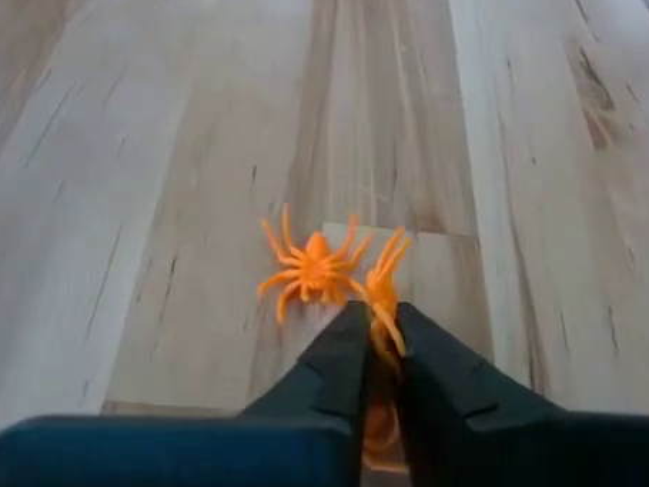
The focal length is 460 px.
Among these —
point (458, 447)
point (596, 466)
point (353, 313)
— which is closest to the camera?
point (596, 466)

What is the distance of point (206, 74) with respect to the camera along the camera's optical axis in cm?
14.6

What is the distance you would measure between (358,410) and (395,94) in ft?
0.378

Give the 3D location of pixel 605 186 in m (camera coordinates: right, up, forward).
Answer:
(0.089, 0.018, 0.142)

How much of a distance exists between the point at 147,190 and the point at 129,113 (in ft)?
0.091

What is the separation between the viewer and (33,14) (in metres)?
0.150

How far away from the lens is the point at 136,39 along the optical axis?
0.491 ft

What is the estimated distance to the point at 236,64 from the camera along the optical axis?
0.149 meters

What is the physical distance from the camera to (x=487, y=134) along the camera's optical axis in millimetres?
147

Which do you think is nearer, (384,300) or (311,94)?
(384,300)

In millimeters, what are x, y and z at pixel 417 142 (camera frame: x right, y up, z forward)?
(29, 31, 142)

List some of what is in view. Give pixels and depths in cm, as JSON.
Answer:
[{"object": "thin orange spider", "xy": [385, 289], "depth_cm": 11.4}]

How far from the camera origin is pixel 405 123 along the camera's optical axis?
5.72 inches

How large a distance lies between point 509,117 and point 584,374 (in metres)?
0.084

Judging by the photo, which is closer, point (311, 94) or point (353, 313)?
point (353, 313)

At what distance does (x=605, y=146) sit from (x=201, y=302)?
137mm

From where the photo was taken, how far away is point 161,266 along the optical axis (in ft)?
0.379

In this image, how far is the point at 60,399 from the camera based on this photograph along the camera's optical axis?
99mm
